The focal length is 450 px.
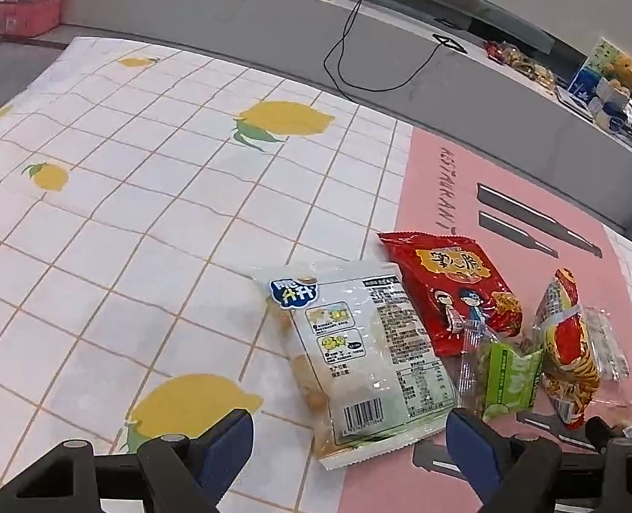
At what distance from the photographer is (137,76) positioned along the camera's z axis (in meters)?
0.458

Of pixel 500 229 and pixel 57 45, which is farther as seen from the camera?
pixel 57 45

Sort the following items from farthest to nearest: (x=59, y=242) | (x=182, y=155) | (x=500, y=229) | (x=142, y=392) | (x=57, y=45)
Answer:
(x=57, y=45) → (x=500, y=229) → (x=182, y=155) → (x=59, y=242) → (x=142, y=392)

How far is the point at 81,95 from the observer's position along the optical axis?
40.9 centimetres

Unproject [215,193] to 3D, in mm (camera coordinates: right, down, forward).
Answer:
(-79, -51, 348)

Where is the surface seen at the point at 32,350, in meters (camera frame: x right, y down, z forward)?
(-0.166, 0.048, 0.218)

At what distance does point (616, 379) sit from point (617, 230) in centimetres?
151.4

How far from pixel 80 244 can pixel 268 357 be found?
0.501 ft

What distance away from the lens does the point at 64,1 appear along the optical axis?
1431mm

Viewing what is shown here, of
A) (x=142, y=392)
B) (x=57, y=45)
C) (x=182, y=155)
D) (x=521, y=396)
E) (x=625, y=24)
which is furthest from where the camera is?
(x=57, y=45)

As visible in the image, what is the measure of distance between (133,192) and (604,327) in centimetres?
41.5

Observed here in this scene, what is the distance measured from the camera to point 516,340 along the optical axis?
309 millimetres

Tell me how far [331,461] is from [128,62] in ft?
1.629

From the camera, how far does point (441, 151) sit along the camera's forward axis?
507mm

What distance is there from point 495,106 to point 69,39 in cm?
161.4

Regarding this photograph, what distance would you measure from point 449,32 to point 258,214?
4.949 feet

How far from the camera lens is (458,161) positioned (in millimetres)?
502

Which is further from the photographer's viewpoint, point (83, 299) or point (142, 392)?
point (83, 299)

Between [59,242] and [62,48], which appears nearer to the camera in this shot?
[59,242]

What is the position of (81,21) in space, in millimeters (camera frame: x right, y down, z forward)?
(-974, -996, 1486)

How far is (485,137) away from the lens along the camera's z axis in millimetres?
1474

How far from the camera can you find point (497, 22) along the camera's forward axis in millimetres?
1439

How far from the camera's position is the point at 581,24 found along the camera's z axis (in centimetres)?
130.4
